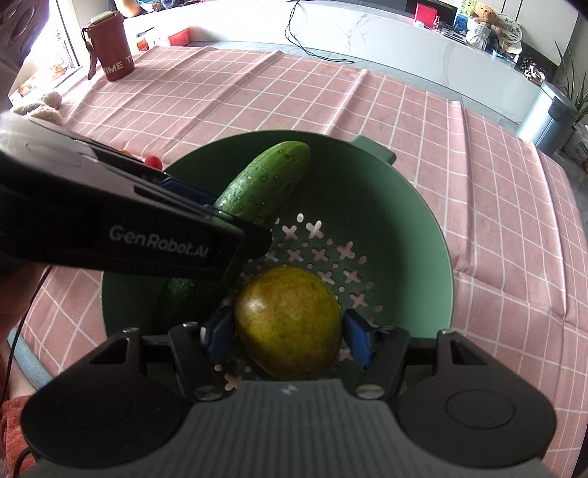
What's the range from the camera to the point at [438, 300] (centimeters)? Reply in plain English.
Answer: It's about 12.8 centimetres away.
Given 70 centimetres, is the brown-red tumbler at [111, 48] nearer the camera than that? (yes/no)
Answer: yes
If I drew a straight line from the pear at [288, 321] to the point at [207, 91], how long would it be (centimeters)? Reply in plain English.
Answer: That's roughly 38.1 centimetres.
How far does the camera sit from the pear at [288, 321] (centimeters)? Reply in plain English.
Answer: It's about 10.9 centimetres away.
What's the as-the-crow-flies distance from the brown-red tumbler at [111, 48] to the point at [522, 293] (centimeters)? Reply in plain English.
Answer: 75.5 centimetres
